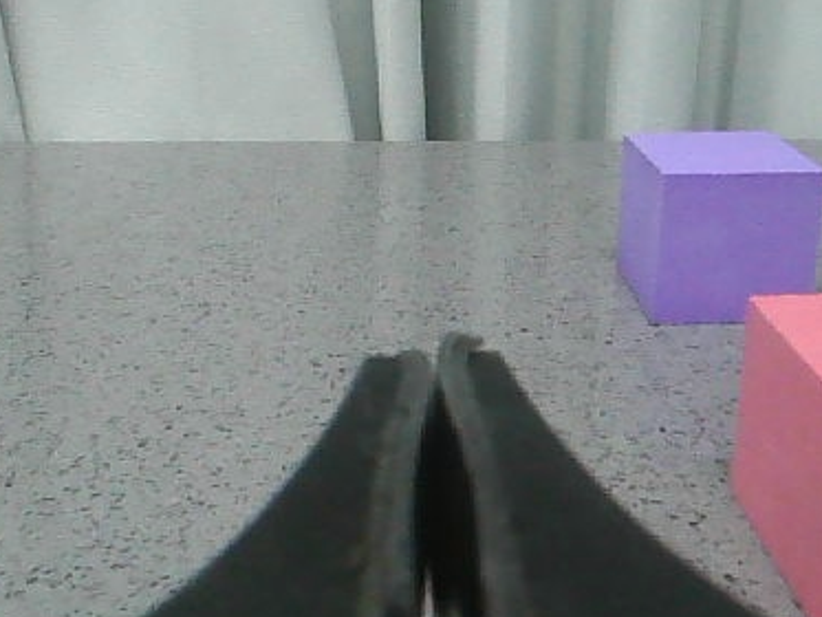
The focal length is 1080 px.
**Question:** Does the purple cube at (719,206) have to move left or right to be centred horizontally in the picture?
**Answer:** Left

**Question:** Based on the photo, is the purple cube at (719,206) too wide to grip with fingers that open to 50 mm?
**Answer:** Yes

